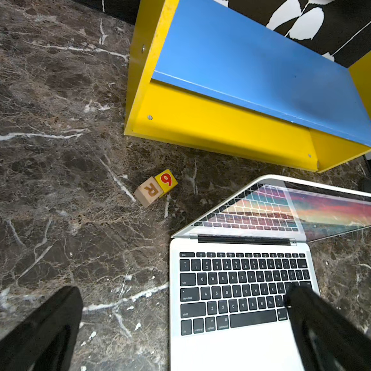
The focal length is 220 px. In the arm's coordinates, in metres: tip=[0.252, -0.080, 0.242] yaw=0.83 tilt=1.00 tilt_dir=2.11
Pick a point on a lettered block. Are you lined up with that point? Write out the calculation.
Lettered block: pixel (154, 188)
Going straight down, the gripper lands at: (111, 291)
Offset right in the image ≈ 0.040 m
Offset up in the image ≈ 0.130 m
Image right, in the arm's axes = (cos(yaw), sin(yaw)) = (cos(0.83), sin(0.83)) = (0.675, 0.738)
Image up, in the arm's axes = (-sin(yaw), cos(yaw)) = (-0.738, 0.675)
Move = offset right × image right + offset up × image up = 0.040 × (0.675, 0.738) + 0.130 × (-0.738, 0.675) = (-0.069, 0.117) m
Goal = tip + move = (0.252, -0.080) + (-0.069, 0.117) = (0.183, 0.037) m
Distance to move = √((-0.069)² + 0.117²) = 0.136 m
Lined up (within 0.02 m)? 0.136 ≥ 0.02, so no
